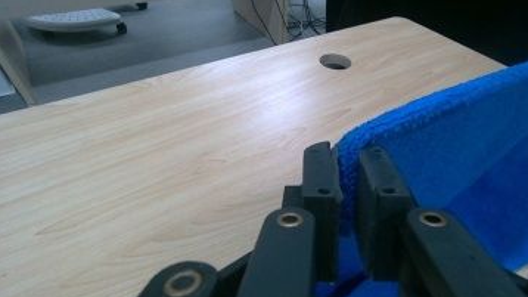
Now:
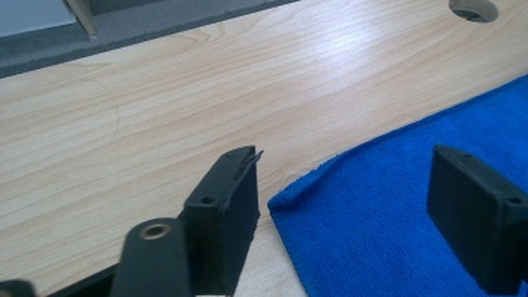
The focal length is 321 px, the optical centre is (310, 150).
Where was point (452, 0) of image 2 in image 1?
[322, 57]
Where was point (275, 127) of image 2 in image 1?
[197, 135]
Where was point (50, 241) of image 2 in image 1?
[42, 206]
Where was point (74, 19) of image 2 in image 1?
[13, 91]
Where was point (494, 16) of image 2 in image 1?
[349, 66]
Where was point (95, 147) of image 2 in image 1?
[69, 153]
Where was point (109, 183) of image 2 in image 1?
[82, 172]
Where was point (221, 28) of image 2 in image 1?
[160, 79]
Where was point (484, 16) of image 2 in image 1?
[341, 66]
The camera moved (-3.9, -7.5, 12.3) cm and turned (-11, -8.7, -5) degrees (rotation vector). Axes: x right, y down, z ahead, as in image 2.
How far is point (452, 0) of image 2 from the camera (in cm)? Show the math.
In image 1: (322, 57)
Lens distortion: small
Without the rotation = (322, 57) rotated by (11, 8.7, 5) degrees = (386, -14)
Parallax in x = 386 - 452 = -66 px
Pixels from centre = 386 - 310 = 76 px
Depth = (focal length * move right - pixels from centre * move ahead) / parallax = (321 * (-3.9) - 76 * 12.3) / (-66) = (-1251.9 - 934.8) / (-66) = -2186.7 / (-66) = 33.1 cm
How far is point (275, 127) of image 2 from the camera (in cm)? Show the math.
In image 1: (197, 135)
Lens distortion: small
Without the rotation = (197, 135) rotated by (11, 8.7, 5) degrees = (251, 66)
Parallax in y = 66 - 127 = -61 px
Pixels from centre = 66 - 150 = -84 px
Depth = (focal length * move down - pixels from centre * move ahead) / parallax = (321 * (-7.5) - (-84) * 12.3) / (-61) = (-2407.5 - (-1033.2)) / (-61) = -1374.3 / (-61) = 22.5 cm
